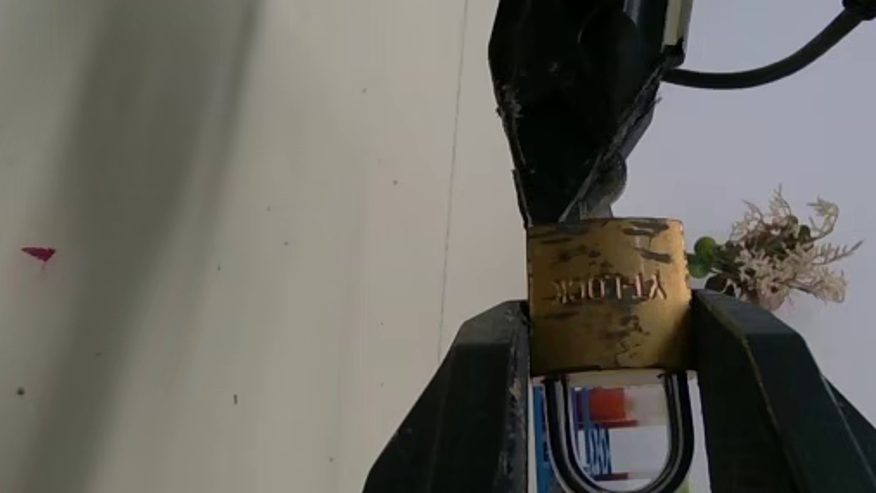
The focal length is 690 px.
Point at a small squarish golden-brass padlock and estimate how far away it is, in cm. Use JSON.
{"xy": [606, 277], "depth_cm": 9.8}
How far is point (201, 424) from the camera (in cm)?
16.5
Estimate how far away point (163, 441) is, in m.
0.151
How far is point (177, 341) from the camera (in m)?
0.160
